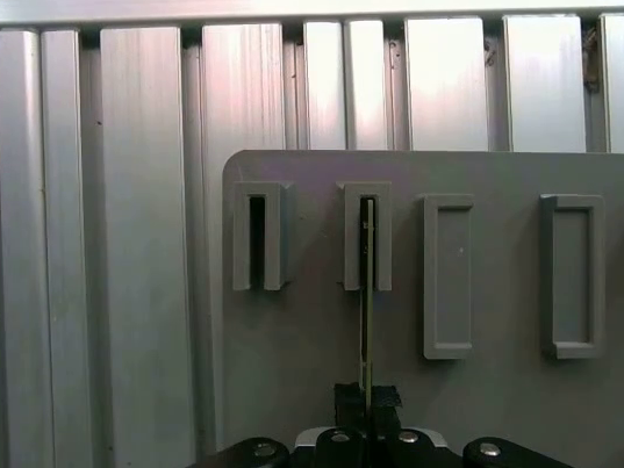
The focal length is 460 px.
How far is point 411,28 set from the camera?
0.583ft

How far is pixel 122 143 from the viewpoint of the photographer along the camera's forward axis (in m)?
0.181

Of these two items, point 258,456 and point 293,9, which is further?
point 293,9

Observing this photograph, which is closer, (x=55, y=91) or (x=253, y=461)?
(x=253, y=461)

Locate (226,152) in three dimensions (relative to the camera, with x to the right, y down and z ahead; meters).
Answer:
(-0.033, -0.032, 0.180)

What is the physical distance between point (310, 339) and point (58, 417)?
0.103 metres

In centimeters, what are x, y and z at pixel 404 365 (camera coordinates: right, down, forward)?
(3.5, 4.9, 17.1)

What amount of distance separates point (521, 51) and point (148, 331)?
0.600 ft

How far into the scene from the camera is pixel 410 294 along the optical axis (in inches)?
6.67

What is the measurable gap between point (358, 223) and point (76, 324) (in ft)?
0.386

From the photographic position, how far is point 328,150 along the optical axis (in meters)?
0.173

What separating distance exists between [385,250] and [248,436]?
88 mm

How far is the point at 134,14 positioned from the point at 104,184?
0.220 ft

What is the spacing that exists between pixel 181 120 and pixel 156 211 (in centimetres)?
3.7

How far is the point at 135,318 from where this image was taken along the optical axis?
0.594ft

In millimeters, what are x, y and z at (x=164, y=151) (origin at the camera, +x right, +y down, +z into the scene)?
(-57, -32, 181)

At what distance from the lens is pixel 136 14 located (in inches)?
7.07

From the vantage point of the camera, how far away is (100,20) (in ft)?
0.590

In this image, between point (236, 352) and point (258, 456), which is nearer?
point (258, 456)

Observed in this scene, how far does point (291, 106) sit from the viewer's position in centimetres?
18.1

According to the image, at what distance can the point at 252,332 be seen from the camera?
6.79 inches
